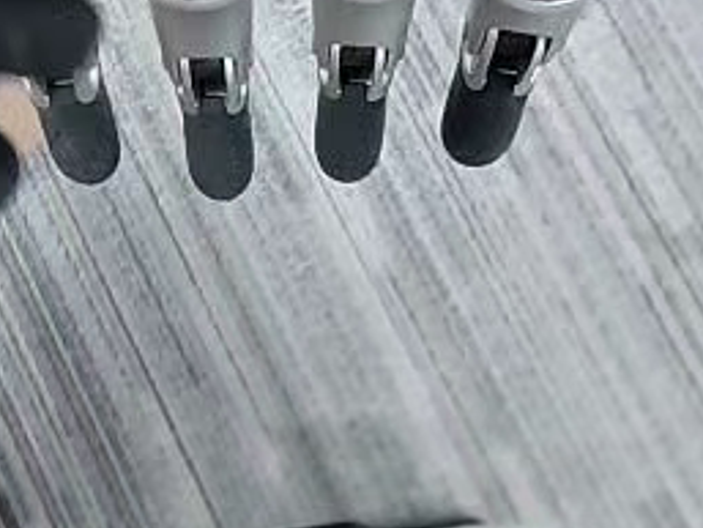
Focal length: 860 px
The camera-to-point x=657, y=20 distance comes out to 66.0 centimetres.
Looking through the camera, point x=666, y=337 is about 62.5 centimetres away.
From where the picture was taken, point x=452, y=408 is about 61.1 centimetres away.
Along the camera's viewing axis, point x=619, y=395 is 61.8 centimetres out.
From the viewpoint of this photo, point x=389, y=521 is 59.6 centimetres away.
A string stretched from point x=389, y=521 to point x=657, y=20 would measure 38.4 centimetres.
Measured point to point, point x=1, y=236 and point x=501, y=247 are 35.9 centimetres apart.
